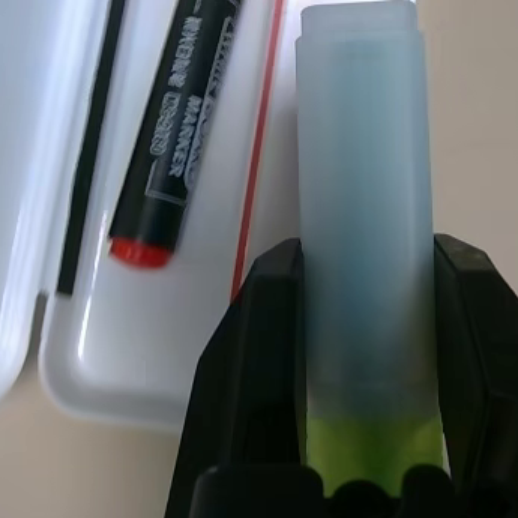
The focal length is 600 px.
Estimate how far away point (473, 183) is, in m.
0.173
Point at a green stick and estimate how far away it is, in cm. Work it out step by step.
Location: (364, 234)
Edges: (302, 251), (433, 245)
Apparent span = √((433 − 302)² + (251 − 245)²) = 131 px
Actual span ≈ 2.5 cm
Depth = focal length × actual span / apparent span = 600 × 2.5 / 131 = 11.5 cm
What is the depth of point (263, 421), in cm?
7.9
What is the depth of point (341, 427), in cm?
11.1
